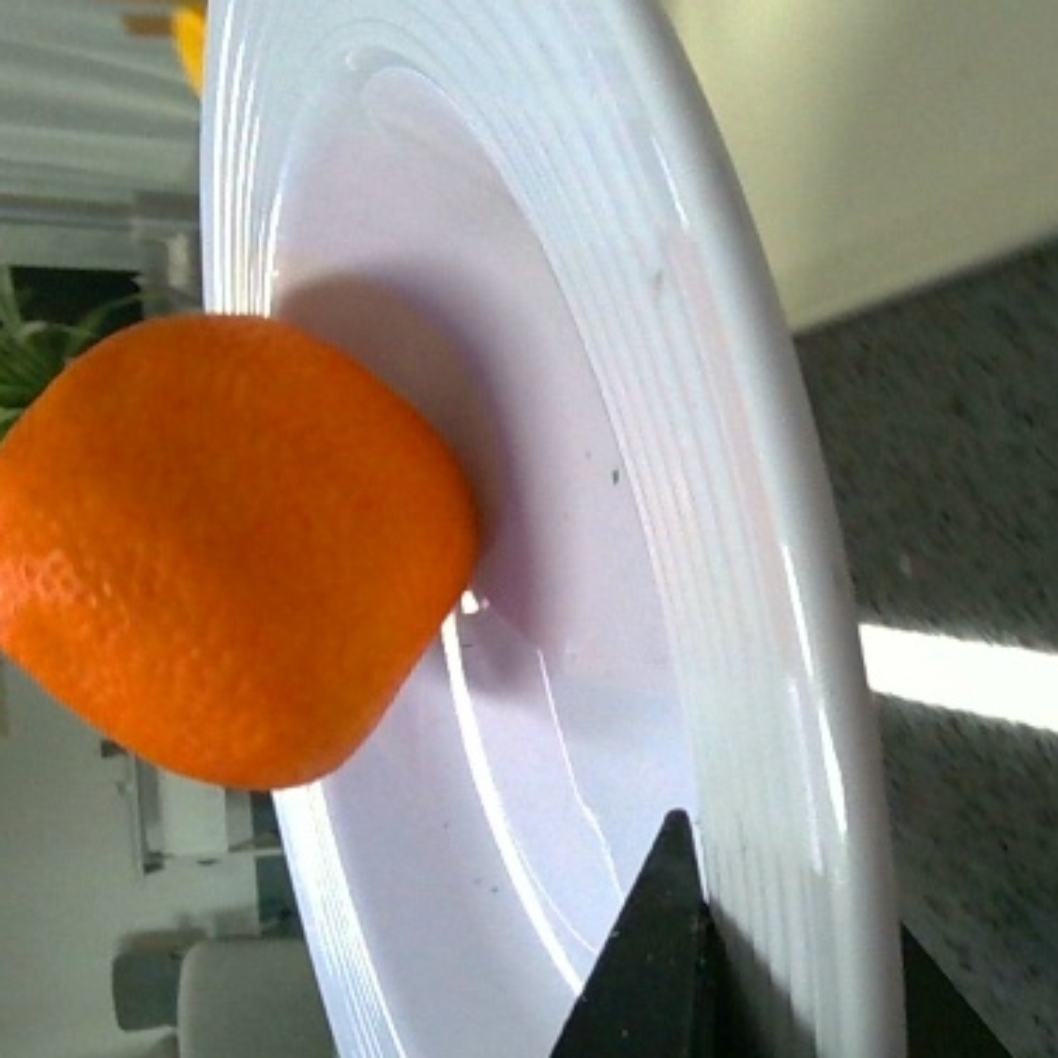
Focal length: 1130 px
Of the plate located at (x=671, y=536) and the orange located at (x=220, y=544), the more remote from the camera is the orange.
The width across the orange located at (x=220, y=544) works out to six centimetres.
